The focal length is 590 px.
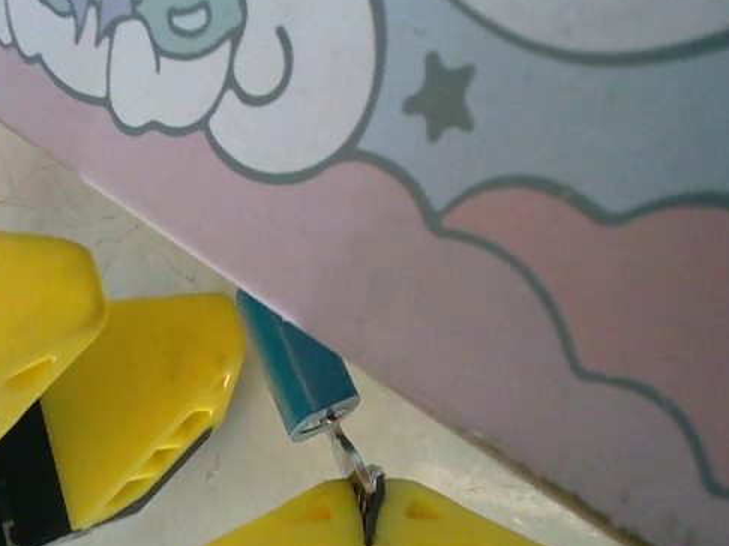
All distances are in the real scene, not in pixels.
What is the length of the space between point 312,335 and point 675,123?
0.103ft

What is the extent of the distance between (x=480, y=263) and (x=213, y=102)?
0.03 m

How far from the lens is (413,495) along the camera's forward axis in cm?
8.3

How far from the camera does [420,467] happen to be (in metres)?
0.13

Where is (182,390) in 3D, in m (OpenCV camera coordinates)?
(-0.041, 0.027, 0.133)

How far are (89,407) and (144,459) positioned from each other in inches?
0.73

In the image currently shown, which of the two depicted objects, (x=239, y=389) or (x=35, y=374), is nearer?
(x=35, y=374)

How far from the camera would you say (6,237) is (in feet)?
0.28

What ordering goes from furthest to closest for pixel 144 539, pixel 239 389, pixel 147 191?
pixel 144 539
pixel 239 389
pixel 147 191

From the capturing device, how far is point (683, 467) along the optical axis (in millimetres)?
34

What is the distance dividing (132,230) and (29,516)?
0.09 m

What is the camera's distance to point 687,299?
0.03 meters

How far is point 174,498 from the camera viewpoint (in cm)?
19.1

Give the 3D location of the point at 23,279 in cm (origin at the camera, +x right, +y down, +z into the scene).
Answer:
(-4.8, 0.1, 8.2)

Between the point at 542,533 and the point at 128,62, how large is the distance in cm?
11.2

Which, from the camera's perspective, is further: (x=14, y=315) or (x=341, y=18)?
(x=14, y=315)

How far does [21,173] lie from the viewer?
0.23m

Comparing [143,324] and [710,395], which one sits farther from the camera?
[143,324]

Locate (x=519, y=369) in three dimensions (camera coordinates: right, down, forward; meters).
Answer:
(0.011, 0.007, 0.040)

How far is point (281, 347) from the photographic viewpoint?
0.09m

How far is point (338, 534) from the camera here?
7.2cm

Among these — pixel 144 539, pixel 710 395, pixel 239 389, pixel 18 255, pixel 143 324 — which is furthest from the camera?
pixel 144 539
